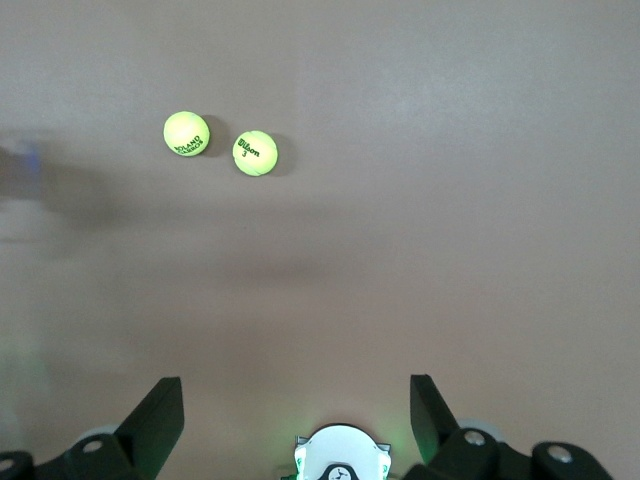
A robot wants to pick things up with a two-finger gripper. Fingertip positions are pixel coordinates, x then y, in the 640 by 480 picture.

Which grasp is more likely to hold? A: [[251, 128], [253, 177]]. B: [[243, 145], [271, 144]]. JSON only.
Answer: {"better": "A", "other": "too_narrow"}

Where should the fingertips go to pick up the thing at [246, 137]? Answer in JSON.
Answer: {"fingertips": [[253, 125], [260, 181]]}

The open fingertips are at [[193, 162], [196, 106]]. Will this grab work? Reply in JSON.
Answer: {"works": true}

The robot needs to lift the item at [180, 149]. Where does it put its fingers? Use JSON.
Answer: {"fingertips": [[188, 106], [189, 162]]}

